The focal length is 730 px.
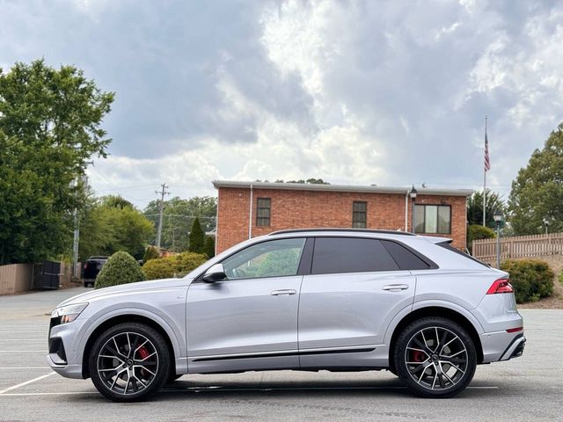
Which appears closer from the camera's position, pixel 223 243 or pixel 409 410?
pixel 409 410

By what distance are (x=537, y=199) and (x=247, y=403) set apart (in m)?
64.7

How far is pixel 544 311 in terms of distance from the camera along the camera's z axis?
2620 centimetres

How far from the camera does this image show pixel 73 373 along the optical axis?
7473 millimetres

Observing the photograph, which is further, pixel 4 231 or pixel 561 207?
pixel 561 207

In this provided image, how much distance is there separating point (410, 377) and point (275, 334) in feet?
4.79

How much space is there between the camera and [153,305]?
7.50m

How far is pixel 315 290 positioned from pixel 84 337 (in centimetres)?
242

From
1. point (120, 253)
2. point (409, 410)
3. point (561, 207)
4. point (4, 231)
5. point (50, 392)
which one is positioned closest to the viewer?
point (409, 410)

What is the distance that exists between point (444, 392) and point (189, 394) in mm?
2757

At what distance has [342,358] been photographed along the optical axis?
7441 mm

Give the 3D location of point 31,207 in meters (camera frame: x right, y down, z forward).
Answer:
(-14.05, -0.22, 40.88)

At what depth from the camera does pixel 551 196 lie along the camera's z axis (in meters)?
66.0

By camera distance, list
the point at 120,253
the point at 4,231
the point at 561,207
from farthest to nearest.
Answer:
the point at 561,207, the point at 4,231, the point at 120,253

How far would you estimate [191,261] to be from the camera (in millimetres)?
36312

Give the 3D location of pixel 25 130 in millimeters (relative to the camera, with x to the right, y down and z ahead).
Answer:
(-15887, -5004, 45250)

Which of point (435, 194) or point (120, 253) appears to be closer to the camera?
point (120, 253)

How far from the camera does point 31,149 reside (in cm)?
4272

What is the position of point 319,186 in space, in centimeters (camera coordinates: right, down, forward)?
(218, -138, 4147)

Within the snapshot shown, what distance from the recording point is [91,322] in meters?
7.50

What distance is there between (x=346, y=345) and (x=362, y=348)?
179 millimetres

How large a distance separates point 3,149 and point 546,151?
49.4 m

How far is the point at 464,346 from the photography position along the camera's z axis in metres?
7.49
